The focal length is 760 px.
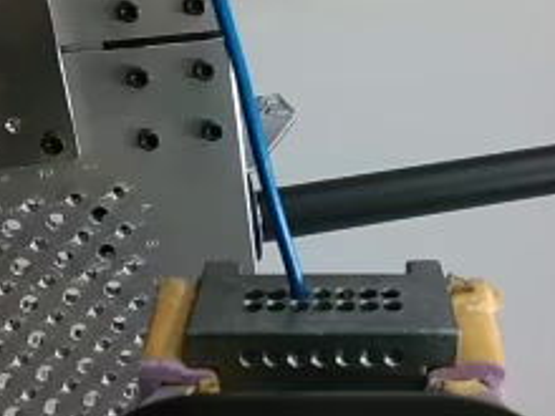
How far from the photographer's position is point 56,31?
34.3 cm

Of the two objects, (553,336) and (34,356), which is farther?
(553,336)

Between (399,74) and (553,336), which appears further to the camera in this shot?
(553,336)

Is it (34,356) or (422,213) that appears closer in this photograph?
(34,356)

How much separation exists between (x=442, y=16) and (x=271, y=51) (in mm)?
98

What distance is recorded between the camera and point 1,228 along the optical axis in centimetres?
36.9

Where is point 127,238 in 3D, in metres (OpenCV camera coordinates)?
(-0.074, 0.015, 0.382)

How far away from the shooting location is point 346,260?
445 mm

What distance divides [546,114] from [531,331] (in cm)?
14.3

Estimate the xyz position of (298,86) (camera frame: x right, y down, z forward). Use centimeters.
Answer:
(1.2, -6.6, 41.4)

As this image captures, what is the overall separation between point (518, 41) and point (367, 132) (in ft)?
0.332

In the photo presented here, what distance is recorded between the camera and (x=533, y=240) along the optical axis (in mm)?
463

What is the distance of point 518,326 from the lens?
0.485 meters

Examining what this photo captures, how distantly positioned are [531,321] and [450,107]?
6.11 inches

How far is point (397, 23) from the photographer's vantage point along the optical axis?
0.412 metres

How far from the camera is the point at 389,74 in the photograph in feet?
1.379

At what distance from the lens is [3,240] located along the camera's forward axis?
37.1 centimetres
